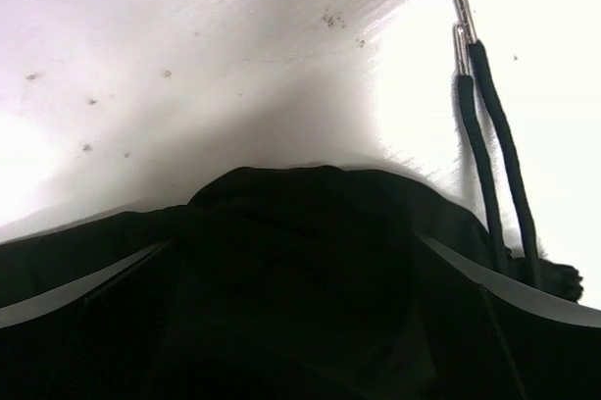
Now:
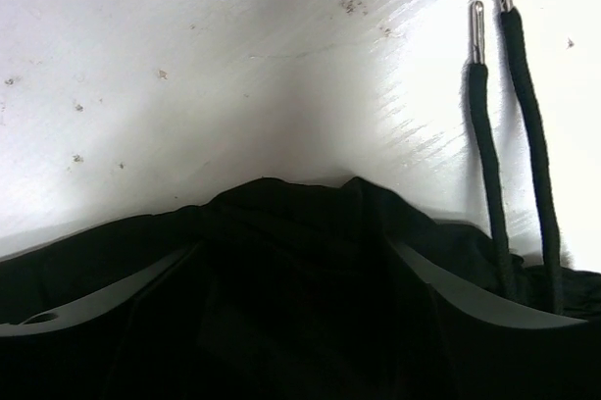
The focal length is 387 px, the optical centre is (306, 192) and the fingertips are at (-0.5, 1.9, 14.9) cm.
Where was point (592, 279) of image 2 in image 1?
[566, 270]
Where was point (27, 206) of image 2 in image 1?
[40, 189]
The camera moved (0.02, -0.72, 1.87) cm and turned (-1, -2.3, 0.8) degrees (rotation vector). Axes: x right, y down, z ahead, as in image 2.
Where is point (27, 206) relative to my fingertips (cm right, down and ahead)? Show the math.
In image 1: (40, 189)
Lens distortion: small
With the camera's turn undone = (40, 189) rotated by (1, 2.3, -0.8) degrees = (62, 186)
Shift in x = 62 - 27 = 35 px
Pixels from centre = 62 - 306 = -244 px
Depth = (focal length * move right - pixels from centre * move ahead) / shift = (387 * 0.02 - (-244) * 1.87) / 35 = (7.74 - (-456.28)) / 35 = 464.02 / 35 = 13.3 cm
Right of the camera = (x - centre x) * depth / focal length = (27 - 306) * 13.3 / 387 = -9.6 cm
Down from the camera = (y - centre y) * depth / focal length = (206 - 192) * 13.3 / 387 = 0.5 cm
From the fingertips = (right, down, depth) - fingertips = (-9.6, 0.5, 13.3) - (-0.5, 1.9, 14.9) = (-9.1, -1.4, -1.6) cm
Would closing now pinch that exact spot? no
